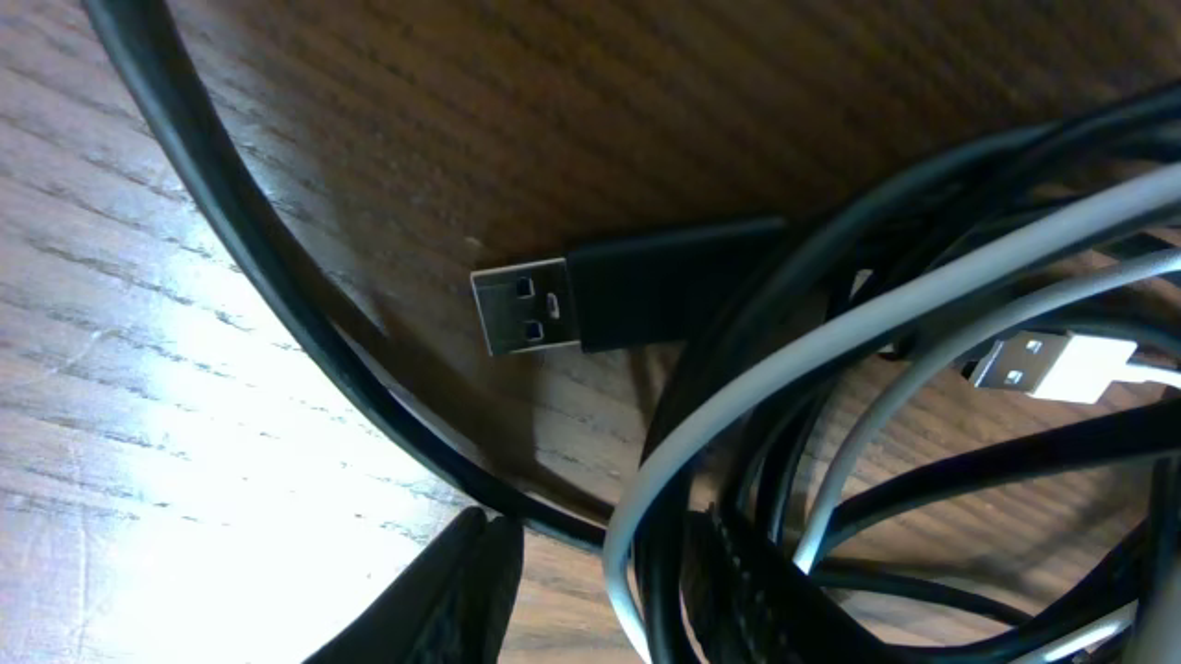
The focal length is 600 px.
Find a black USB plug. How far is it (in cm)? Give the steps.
Pixel: (633, 292)
Edges: (481, 317), (750, 271)
Apparent span = √((750 - 481)² + (317 - 271)²) = 273 px
Actual span ≈ 3.7 cm
Depth = focal length × actual span / apparent span = 600 × 3.7 / 273 = 8.1 cm
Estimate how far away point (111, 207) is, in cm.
6.7
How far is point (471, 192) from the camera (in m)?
0.073
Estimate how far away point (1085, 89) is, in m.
0.081
